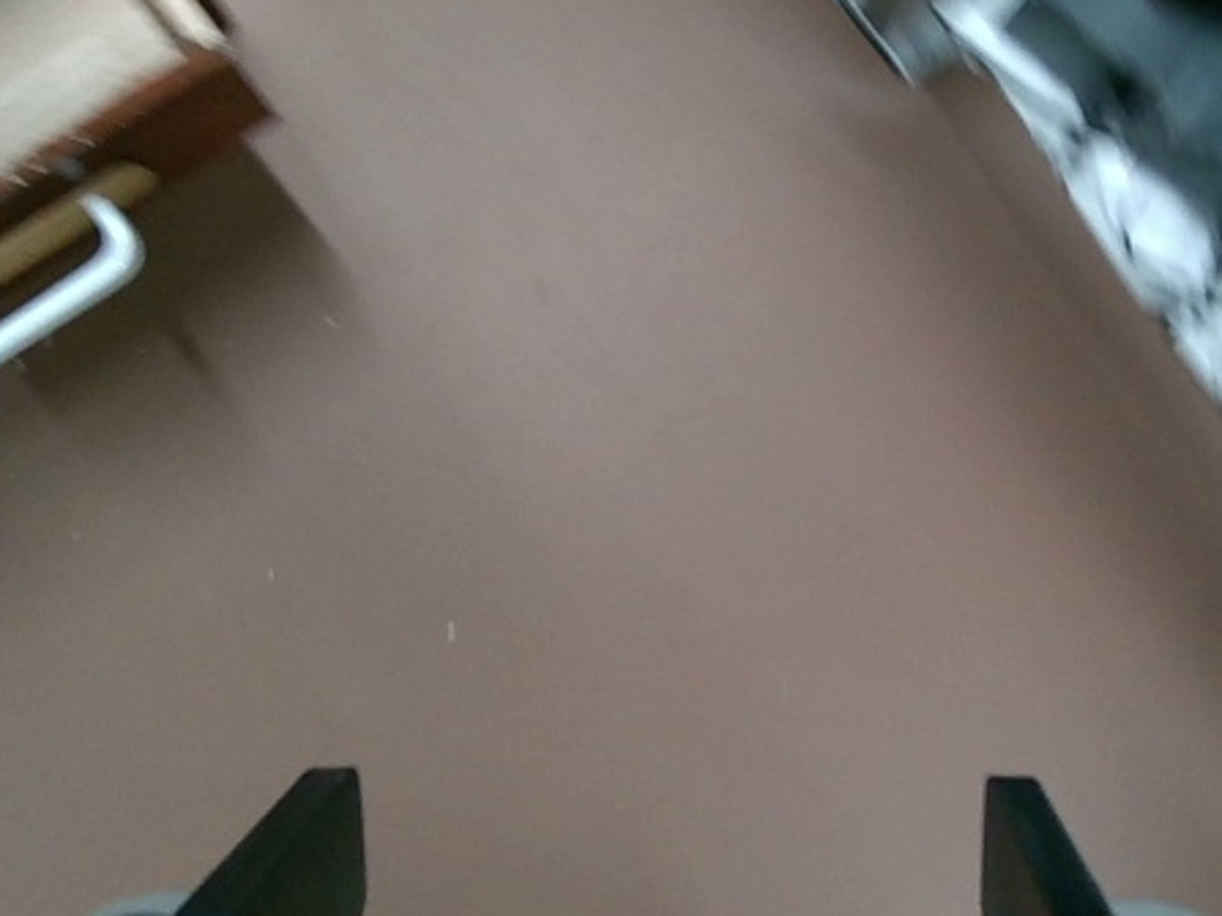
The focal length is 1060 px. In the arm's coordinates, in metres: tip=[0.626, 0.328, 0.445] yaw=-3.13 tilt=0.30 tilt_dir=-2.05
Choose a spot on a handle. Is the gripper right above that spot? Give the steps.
Handle: at (118, 261)
Spot straight below the gripper: (616, 636)
Gap right in the image: about -0.213 m
Gap up in the image: about 0.167 m
Image right, in the arm's axes = (cos(yaw), sin(yaw)) = (cos(-3.13), sin(-3.13)) = (-1.000, -0.012)
Image up, in the arm's axes = (-sin(yaw), cos(yaw)) = (0.012, -1.000)
Move = gap right * image right + gap up * image up = -0.213 * (-1.000, -0.012) + 0.167 * (0.012, -1.000) = (0.215, -0.164) m
Target = tip + move = (0.626, 0.328) + (0.215, -0.164) = (0.841, 0.164) m
Distance to move = sqrt(0.215^2 + (-0.164)^2) = 0.270 m
Lined up (within 0.02 m)? 0.270 >= 0.02, so no
